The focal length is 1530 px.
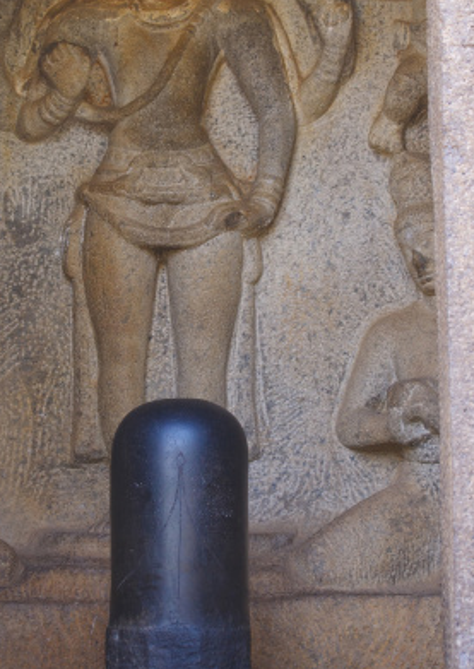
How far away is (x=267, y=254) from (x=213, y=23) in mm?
988

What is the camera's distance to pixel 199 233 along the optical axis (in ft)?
20.3

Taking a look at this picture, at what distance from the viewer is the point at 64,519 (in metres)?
6.18

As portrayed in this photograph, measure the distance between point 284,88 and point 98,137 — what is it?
82 cm

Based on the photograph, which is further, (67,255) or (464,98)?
(67,255)

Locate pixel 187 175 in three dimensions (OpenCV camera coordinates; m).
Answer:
(-0.20, -0.65, 6.20)

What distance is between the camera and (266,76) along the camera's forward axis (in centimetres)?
630

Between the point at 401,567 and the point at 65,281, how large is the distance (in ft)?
5.87

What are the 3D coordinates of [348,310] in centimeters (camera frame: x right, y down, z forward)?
(46, -10, 638)

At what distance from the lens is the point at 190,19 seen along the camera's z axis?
630cm

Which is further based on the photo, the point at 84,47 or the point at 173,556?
the point at 84,47

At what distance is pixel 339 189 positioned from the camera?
6.44m

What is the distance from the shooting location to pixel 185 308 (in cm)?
620

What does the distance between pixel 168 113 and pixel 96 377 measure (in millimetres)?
1120

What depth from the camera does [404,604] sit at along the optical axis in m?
5.69

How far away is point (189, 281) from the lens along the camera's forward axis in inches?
244

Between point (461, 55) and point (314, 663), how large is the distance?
7.60ft

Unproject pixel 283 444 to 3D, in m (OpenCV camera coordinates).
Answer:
(0.19, 0.44, 6.30)

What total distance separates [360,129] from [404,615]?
2.04 m

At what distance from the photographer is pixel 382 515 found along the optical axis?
5.95 meters
